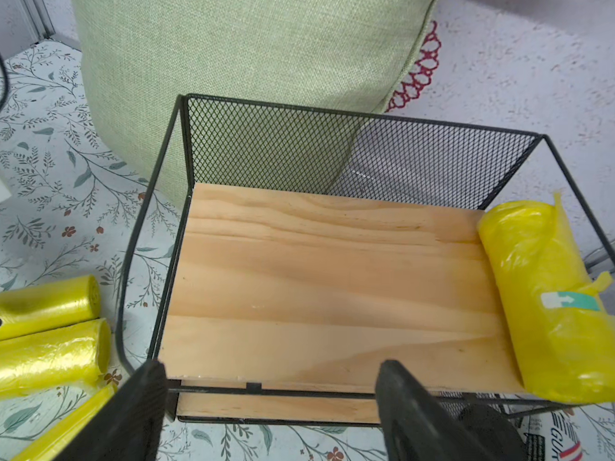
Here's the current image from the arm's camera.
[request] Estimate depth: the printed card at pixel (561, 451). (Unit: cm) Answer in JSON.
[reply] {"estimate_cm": 30.7}
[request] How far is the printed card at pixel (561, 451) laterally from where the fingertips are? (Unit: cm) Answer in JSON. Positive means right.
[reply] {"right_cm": 29.1}
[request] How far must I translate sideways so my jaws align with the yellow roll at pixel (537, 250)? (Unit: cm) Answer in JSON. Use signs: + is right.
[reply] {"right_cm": 19.4}
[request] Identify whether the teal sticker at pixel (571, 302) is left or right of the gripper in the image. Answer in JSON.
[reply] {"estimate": "right"}
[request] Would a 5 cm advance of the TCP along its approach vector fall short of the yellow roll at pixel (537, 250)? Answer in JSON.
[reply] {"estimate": true}
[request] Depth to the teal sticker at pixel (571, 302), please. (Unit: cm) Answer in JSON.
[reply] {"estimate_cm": 19.6}
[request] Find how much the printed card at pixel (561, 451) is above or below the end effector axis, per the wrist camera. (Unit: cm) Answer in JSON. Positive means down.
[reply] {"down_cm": 25.6}
